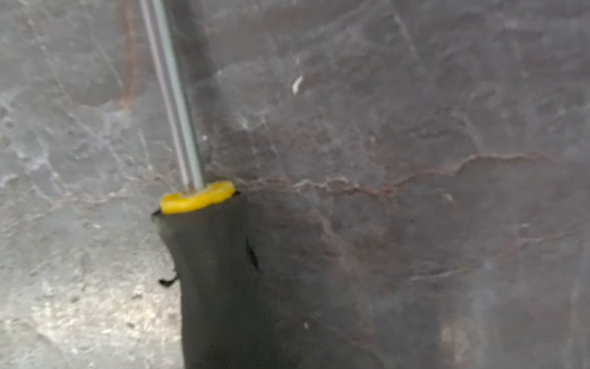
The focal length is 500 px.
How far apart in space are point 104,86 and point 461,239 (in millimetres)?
79

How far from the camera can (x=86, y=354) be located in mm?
117

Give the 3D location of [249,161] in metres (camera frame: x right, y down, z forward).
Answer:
(-0.010, -0.005, 0.103)

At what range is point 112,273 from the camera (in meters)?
0.111

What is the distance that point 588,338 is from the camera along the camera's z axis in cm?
10.8

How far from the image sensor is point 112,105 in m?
0.103

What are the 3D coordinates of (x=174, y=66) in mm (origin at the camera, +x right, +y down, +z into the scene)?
(-25, -22, 100)

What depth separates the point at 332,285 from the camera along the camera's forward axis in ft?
0.356

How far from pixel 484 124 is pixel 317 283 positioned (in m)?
0.045

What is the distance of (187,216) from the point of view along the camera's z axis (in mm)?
95

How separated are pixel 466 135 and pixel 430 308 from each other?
35 millimetres

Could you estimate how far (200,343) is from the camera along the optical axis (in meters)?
0.096

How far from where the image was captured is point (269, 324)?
102mm

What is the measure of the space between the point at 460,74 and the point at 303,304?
0.054 metres

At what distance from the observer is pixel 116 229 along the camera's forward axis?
0.357 feet

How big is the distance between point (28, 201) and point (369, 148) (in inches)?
2.95

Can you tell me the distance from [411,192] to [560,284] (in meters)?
0.035

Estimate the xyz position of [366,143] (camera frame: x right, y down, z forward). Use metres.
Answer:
(0.014, -0.008, 0.101)
